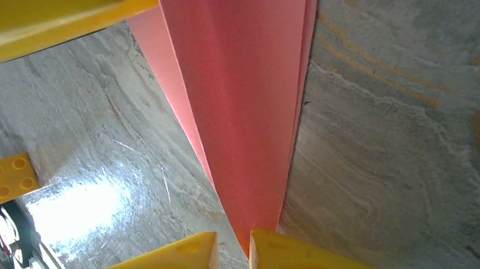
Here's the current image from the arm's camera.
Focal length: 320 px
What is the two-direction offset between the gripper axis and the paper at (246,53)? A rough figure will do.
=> Right: 0 in and up: 2 in.
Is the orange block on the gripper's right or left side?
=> Left.
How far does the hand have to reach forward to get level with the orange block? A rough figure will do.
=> 5 in.
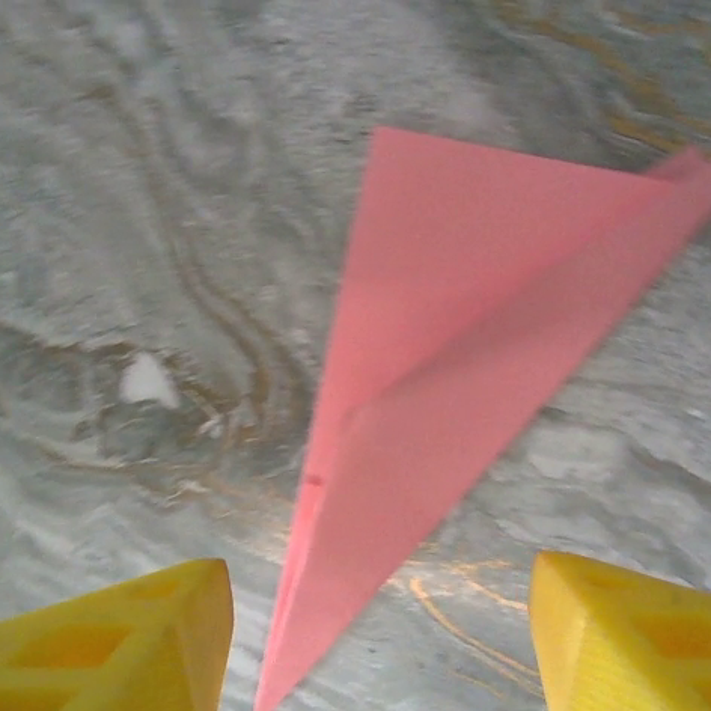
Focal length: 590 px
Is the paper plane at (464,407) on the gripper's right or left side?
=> Right.
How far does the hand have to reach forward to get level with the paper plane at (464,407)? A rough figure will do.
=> 3 in.
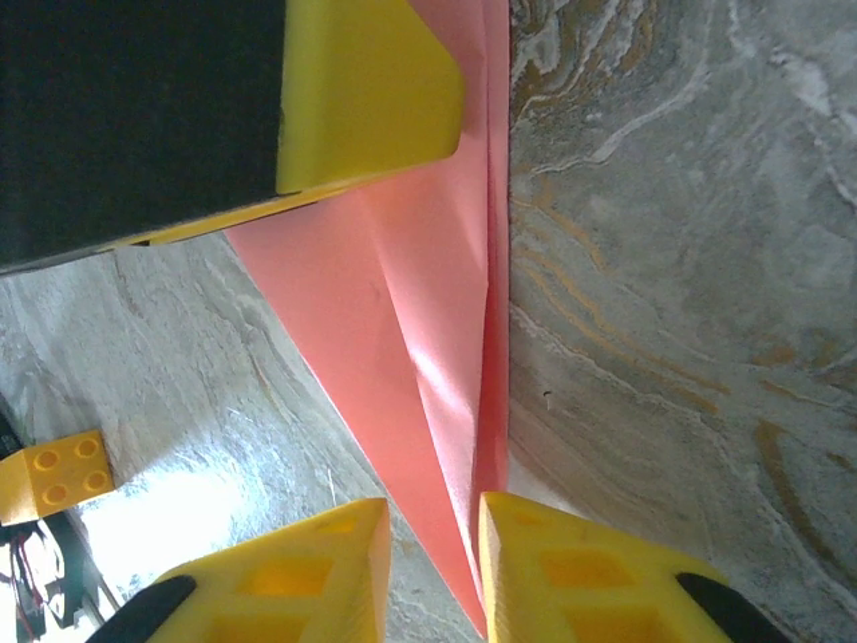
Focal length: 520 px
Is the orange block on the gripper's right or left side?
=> Left.
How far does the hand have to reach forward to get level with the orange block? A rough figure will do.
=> 5 in.
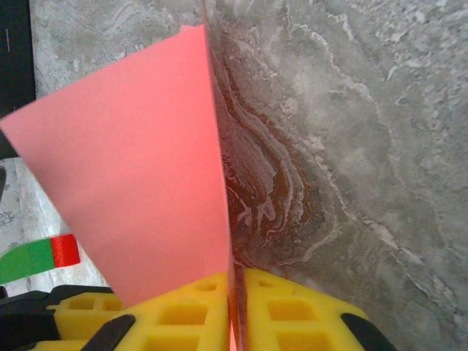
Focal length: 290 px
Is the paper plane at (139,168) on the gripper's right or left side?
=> Left.
